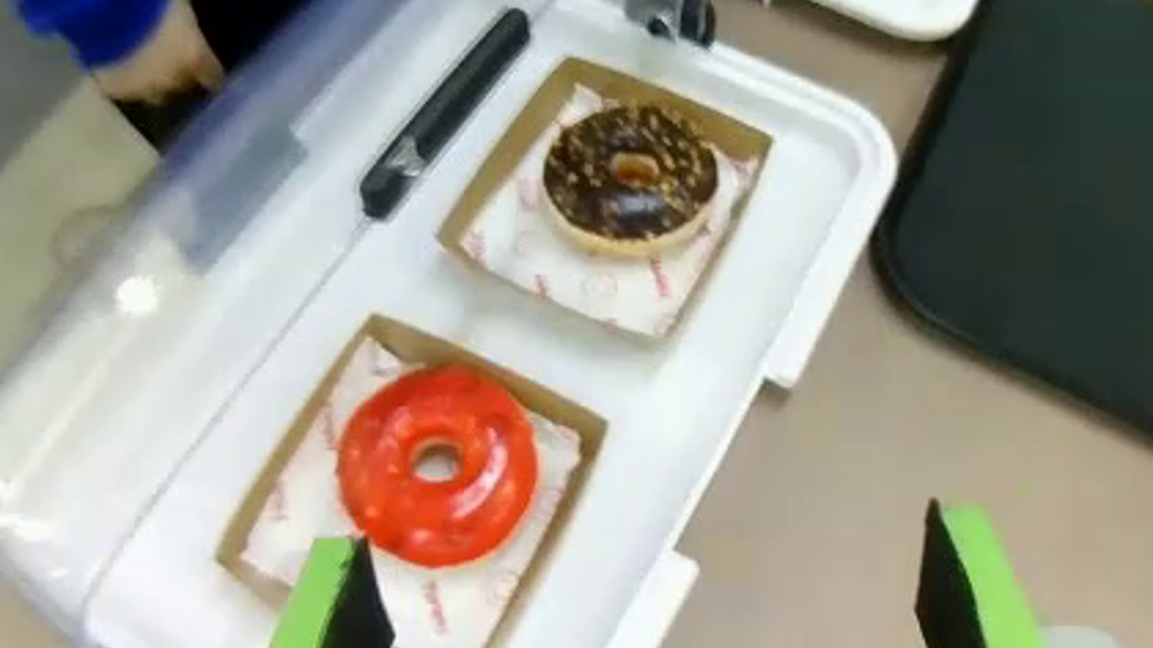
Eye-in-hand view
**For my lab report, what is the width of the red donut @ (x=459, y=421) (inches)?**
3.4 in

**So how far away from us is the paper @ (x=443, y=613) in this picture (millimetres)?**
427 mm

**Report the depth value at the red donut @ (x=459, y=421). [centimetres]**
43.9 cm

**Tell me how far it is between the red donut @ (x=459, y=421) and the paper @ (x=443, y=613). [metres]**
0.089 m

